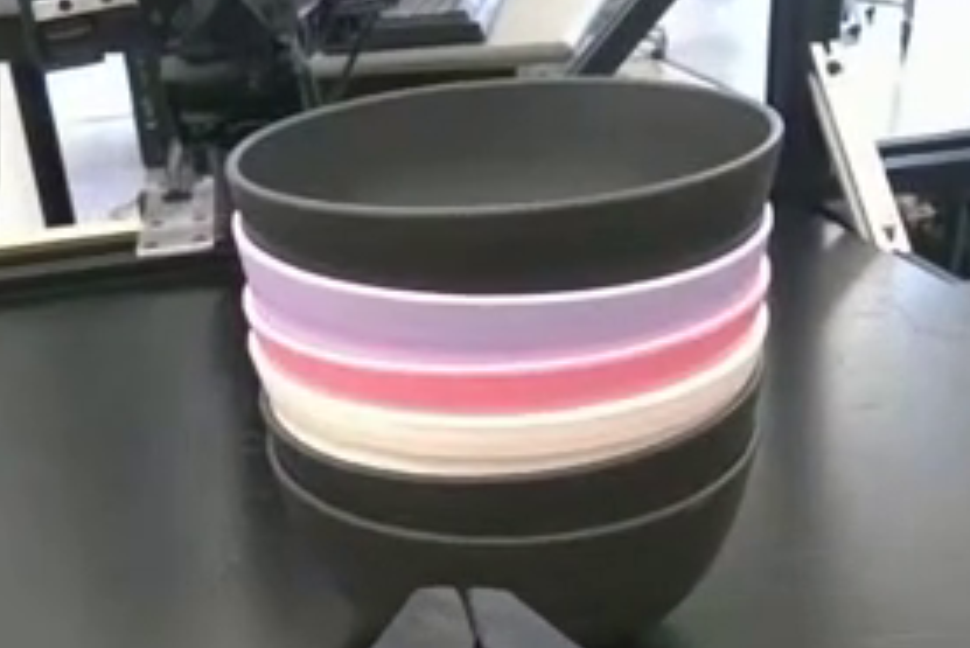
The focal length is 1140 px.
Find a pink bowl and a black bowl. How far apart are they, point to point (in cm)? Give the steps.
Pink bowl: at (576, 383), depth ~ 27.5 cm
Black bowl: at (621, 215), depth ~ 25.7 cm
Difference across the image ~ 3.8 cm
Depth difference = 27.5 - 25.7 = 1.8 cm
Straight-line distance = sqrt(difference across the image**2 + depth difference**2) = sqrt(3.8**2 + 1.8**2) = 4.2 cm
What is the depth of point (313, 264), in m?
0.279
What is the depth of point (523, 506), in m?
0.291
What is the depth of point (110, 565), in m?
0.447
